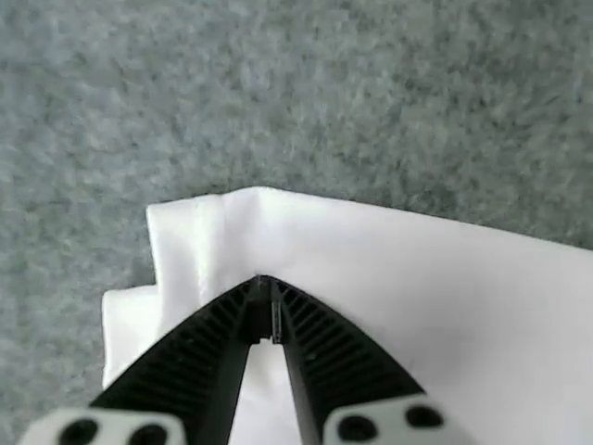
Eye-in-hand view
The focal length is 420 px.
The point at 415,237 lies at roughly 4.6 inches from the camera.
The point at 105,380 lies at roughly 5.0 inches from the camera.
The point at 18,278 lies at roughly 4.7 inches from the camera.
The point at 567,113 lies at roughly 4.4 inches from the camera.
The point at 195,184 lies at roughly 4.5 inches from the camera.
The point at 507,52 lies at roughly 4.3 inches from the camera.
